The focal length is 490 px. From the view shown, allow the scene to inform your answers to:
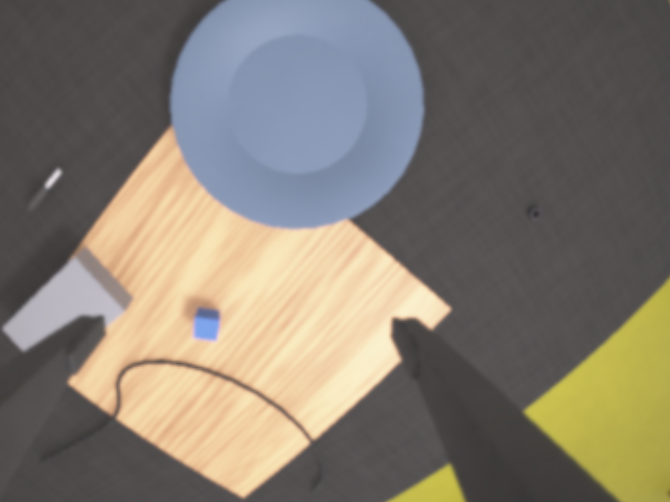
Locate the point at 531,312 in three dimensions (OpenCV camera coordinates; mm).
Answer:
(164, 54, 387)

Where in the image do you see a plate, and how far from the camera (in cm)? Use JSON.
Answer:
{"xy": [296, 104], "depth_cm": 30.7}

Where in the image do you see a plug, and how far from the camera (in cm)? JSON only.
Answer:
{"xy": [42, 191], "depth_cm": 29.9}

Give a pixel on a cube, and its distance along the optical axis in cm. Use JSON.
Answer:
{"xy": [207, 323], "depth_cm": 33.3}

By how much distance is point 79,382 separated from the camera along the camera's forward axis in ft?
1.165

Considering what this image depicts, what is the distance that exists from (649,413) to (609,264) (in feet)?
4.926

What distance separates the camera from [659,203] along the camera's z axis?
0.376 meters

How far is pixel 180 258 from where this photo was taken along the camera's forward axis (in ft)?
1.093

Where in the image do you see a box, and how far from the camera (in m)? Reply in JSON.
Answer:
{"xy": [69, 300], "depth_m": 0.307}

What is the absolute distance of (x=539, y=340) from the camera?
398mm

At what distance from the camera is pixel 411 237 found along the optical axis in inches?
13.85

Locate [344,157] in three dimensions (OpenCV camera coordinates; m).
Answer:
(0.007, -0.062, 0.321)

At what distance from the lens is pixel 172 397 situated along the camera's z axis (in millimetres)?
368

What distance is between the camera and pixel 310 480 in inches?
16.27

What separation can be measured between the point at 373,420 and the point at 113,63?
0.342 m

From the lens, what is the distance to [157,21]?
28.3 cm
